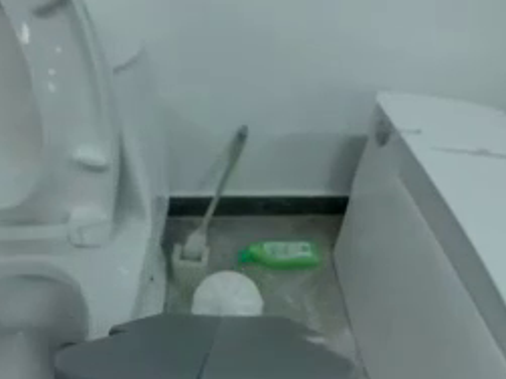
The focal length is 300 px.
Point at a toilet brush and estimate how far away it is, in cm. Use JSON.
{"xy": [190, 263], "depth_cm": 77.0}
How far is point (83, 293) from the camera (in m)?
0.407
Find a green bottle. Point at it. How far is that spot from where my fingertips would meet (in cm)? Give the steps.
Where the fingertips would meet: at (196, 366), depth ≈ 10.7 cm
Green bottle: at (271, 253), depth ≈ 88.1 cm
Forward = object depth - fingertip depth = 88.1 - 10.7 = 77.4 cm
Right of the fingertips ≈ 17.2 cm
Down from the fingertips ≈ 3.3 cm
Total distance = sqrt(forward^2 + right^2 + down^2) = sqrt(77.4^2 + 17.2^2 + 3.3^2) = 79.4 cm
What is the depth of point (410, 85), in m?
0.650
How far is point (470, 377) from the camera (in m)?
0.322
